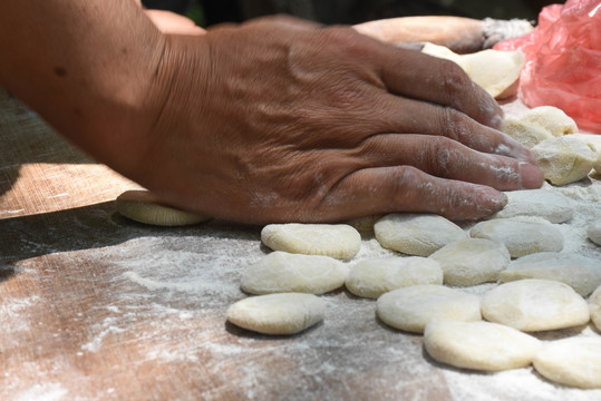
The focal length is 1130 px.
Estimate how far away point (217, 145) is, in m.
0.615
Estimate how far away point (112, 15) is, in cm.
58.6
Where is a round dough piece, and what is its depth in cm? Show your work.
Pixel: (480, 345)
Edge pixels: (424, 339), (538, 351)
Apparent size = √((538 - 424)² + (351 - 339)²) = 115 px
True size ≈ 5.1 cm
Depth = focal length · true size / apparent size = 1130 · 5.1 / 115 = 50.1 cm
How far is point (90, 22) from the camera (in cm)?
58.0
